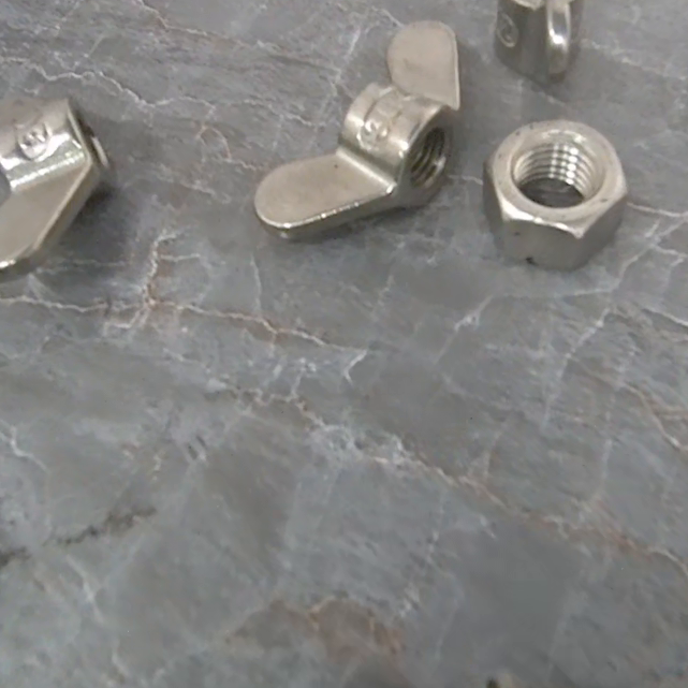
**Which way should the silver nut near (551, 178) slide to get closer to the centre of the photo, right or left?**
left

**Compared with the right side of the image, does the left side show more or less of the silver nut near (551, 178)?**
less

